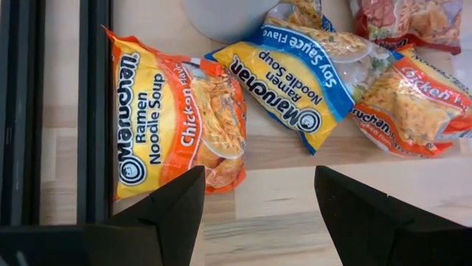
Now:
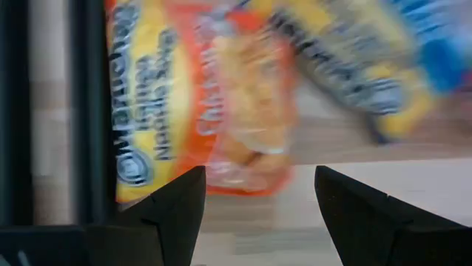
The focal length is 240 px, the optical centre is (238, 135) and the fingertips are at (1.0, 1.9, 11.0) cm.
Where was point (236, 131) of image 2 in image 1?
[208, 143]
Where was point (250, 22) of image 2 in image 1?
[215, 70]
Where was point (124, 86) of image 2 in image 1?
[129, 111]
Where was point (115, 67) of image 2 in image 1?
[121, 98]
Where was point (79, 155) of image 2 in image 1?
[84, 163]
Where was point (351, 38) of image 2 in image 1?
[284, 83]
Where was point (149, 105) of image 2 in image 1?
[147, 125]
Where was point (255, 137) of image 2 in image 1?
[221, 147]
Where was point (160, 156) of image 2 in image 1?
[152, 161]
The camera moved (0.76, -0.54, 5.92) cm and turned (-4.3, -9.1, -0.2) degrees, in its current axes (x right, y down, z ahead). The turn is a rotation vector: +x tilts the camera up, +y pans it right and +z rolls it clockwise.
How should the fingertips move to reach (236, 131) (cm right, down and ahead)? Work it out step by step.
In image 1: (208, 143)
Lens distortion: small
Corrected for the turn = (208, 143) rotated by (4.3, 9.1, 0.2) degrees = (246, 125)
Shift in x = 246 − 236 = 10 px
Pixels from centre = 246 − 238 = 8 px
Depth = (focal length × move right − pixels from centre × move ahead) / shift = (240 × 0.76 − 8 × 5.92) / 10 = (182.4 − 47.36) / 10 = 135.04 / 10 = 13.5 cm
Right of the camera = (x − centre x) × depth / focal length = (236 − 238) × 13.5 / 240 = -0.1 cm
Down from the camera = (y − centre y) × depth / focal length = (131 − 135) × 13.5 / 240 = -0.2 cm
From the fingertips = (right, down, depth) − fingertips = (-0.1, -0.2, 13.5) − (1.0, 1.9, 11.0) = (-1.1, -2.1, 2.5) cm
Would the fingertips close on that exact spot? no
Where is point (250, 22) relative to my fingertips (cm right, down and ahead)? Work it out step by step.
In image 1: (215, 70)
Lens distortion: small
Corrected for the turn = (215, 70) rotated by (4.3, 9.1, 0.2) degrees = (253, 50)
Shift in y = 50 − 22 = 28 px
Pixels from centre = 50 − 135 = -85 px
Depth = (focal length × move down − pixels from centre × move ahead) / shift = (240 × (-0.54) − (-85) × 5.92) / 28 = (-129.6 − (-503.2)) / 28 = 373.6 / 28 = 13.3 cm
Right of the camera = (x − centre x) × depth / focal length = (250 − 238) × 13.3 / 240 = 0.7 cm
Down from the camera = (y − centre y) × depth / focal length = (22 − 135) × 13.3 / 240 = -6.3 cm
From the fingertips = (right, down, depth) − fingertips = (0.7, -6.3, 13.3) − (1.0, 1.9, 11.0) = (-0.3, -8.2, 2.3) cm
Would the fingertips close on that exact spot? no
